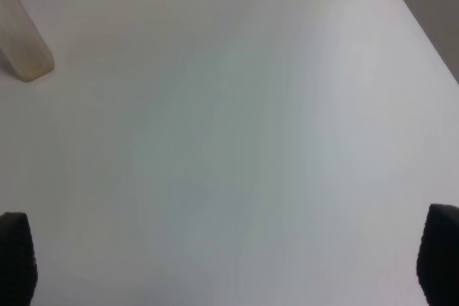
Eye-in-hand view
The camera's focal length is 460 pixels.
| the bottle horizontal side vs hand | Left. |
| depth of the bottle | 19.1 inches. |
